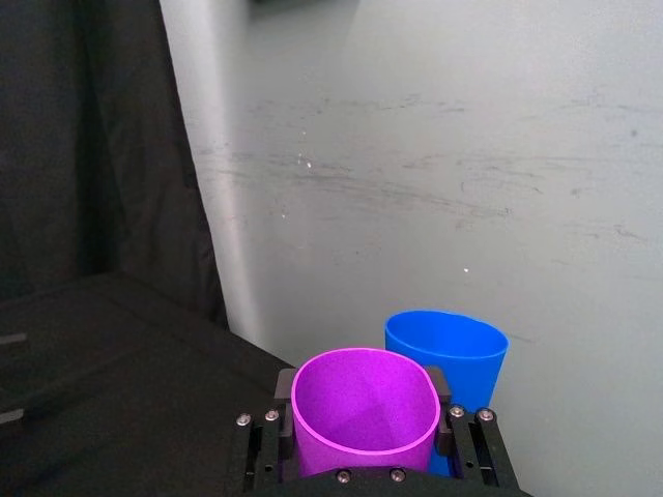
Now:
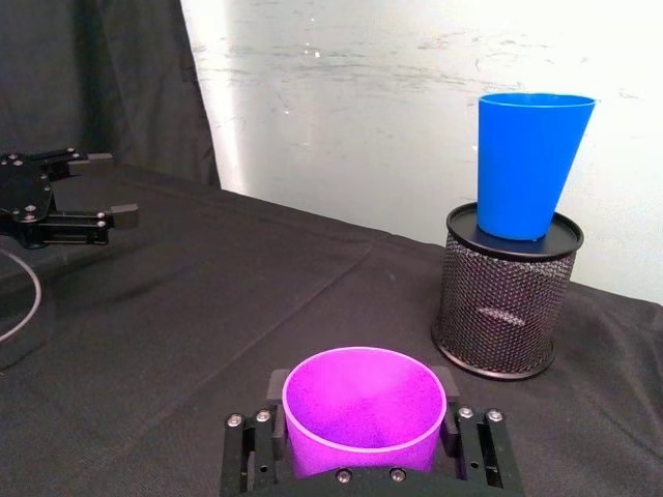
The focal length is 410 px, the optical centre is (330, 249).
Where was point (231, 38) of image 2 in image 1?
[232, 144]
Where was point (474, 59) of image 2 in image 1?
[460, 182]
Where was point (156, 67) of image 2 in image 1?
[159, 176]
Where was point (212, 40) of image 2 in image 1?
[215, 145]
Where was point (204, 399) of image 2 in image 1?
out of view
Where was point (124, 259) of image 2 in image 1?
[56, 418]
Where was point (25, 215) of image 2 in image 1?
out of view
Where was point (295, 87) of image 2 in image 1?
[290, 193]
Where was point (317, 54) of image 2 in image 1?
[309, 164]
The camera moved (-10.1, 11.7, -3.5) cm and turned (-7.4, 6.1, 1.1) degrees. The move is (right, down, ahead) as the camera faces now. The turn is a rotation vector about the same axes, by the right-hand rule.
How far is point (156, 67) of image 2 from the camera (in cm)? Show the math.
Same point in image 1: (159, 176)
Lens distortion: small
Corrected for the turn = (159, 176) rotated by (7.4, -6.1, -1.1) degrees = (96, 118)
Parallax in x = 96 - 156 = -60 px
Pixels from centre = 96 - 330 = -234 px
Depth = (focal length * move right - pixels from centre * move ahead) / parallax = (410 * (-10.1) - (-234) * (-3.5)) / (-60) = (-4141 - 819) / (-60) = -4960 / (-60) = 82.7 cm
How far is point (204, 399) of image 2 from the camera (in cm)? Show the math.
Same point in image 1: out of view, so can't triangulate
Depth ≈ 26.5 cm
